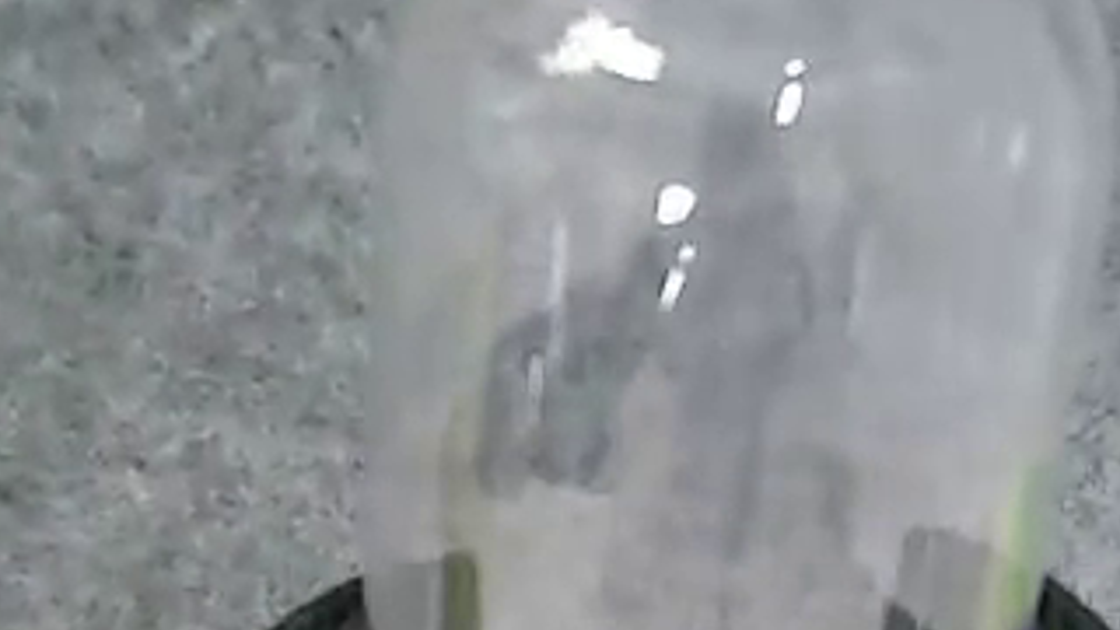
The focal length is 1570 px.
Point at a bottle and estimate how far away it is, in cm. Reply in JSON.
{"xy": [740, 138], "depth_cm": 15.0}
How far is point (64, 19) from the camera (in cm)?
14.5
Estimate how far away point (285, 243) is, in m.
0.16
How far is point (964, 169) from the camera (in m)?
0.16
